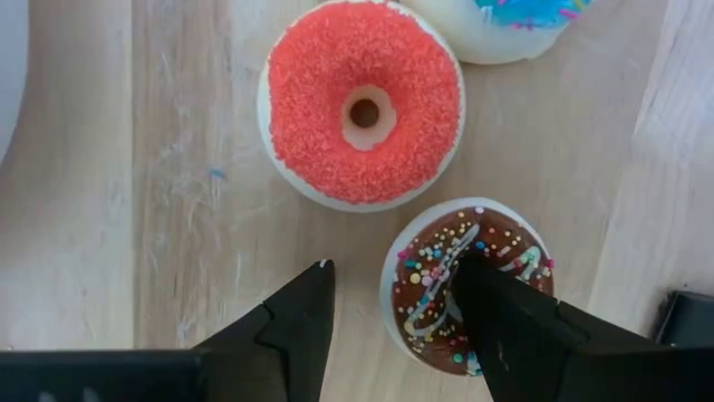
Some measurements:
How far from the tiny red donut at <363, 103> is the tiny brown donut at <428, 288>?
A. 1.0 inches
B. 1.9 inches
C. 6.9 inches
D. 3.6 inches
B. 1.9 inches
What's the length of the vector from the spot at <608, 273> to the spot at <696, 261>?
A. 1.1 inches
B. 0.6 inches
A. 1.1 inches
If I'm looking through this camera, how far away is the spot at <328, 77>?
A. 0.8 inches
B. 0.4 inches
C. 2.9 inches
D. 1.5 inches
C. 2.9 inches
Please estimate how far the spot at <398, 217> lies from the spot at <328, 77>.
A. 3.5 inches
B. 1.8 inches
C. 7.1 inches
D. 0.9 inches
B. 1.8 inches
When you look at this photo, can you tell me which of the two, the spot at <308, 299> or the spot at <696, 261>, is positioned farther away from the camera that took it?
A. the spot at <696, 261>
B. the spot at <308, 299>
A. the spot at <696, 261>
